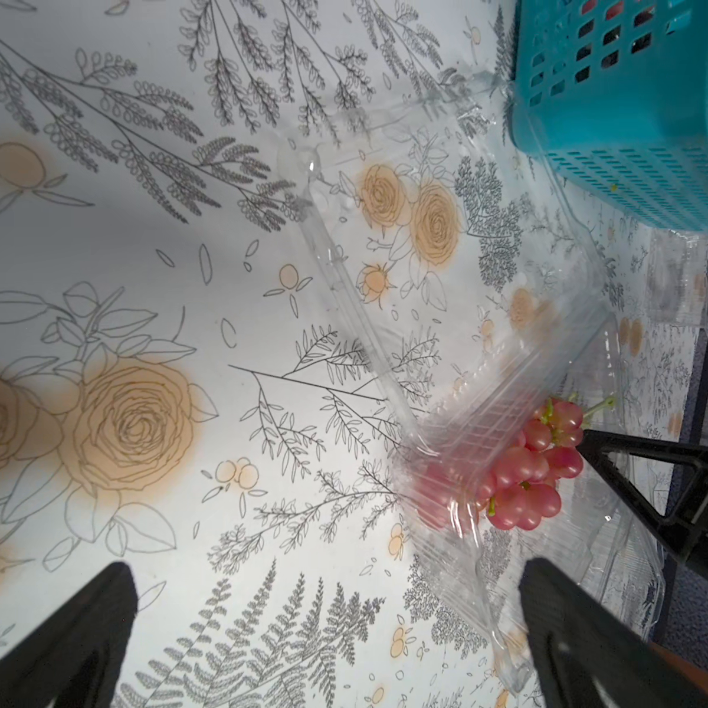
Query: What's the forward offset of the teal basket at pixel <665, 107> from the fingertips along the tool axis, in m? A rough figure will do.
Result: Estimated 0.14 metres.
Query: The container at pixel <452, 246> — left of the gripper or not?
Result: No.
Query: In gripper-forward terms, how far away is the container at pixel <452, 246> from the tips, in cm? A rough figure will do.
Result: 17 centimetres or so.
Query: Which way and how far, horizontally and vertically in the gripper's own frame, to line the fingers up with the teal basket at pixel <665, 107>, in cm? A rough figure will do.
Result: Go 15 centimetres right and 10 centimetres up.
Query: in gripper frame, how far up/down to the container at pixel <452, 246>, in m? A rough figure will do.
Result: The gripper should go 0.04 metres up.
